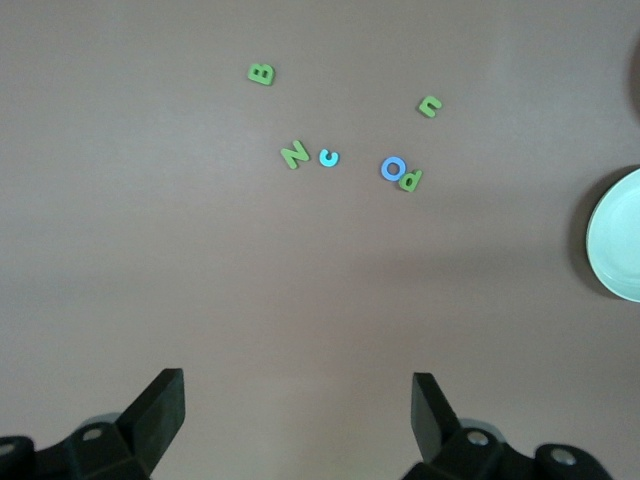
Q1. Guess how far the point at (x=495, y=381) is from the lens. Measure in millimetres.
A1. The point at (x=495, y=381) appears at a camera distance of 604 mm.

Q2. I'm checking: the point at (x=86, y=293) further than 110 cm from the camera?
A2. no

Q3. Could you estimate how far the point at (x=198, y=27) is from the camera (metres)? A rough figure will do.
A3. The point at (x=198, y=27) is at a depth of 0.52 m.

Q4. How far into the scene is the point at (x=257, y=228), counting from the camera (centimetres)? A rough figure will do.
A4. From where the picture was taken, the point at (x=257, y=228) is about 57 cm away.

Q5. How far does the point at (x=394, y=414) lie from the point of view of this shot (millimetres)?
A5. The depth of the point at (x=394, y=414) is 618 mm.

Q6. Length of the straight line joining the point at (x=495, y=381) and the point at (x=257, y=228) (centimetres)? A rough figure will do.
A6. The direct distance between the point at (x=495, y=381) and the point at (x=257, y=228) works out to 44 cm.

